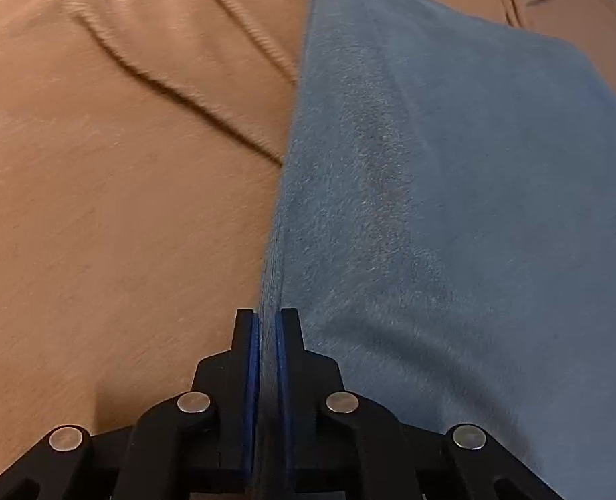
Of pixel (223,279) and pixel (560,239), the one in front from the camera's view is pixel (223,279).
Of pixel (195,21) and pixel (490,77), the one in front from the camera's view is pixel (195,21).
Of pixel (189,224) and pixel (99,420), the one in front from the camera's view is pixel (99,420).
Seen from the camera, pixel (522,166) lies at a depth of 7 inches.
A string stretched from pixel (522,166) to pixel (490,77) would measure 2 inches.
